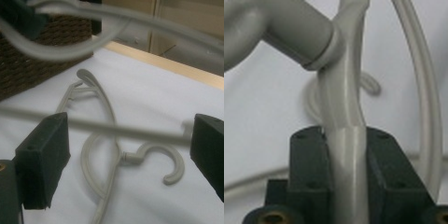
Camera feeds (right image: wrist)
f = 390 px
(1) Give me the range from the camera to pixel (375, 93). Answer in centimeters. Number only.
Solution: 32.1
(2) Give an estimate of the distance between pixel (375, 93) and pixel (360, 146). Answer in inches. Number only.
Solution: 9.0
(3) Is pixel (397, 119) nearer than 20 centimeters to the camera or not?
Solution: Nope
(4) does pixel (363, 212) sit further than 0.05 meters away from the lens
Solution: Yep
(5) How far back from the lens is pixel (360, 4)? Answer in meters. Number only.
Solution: 0.115
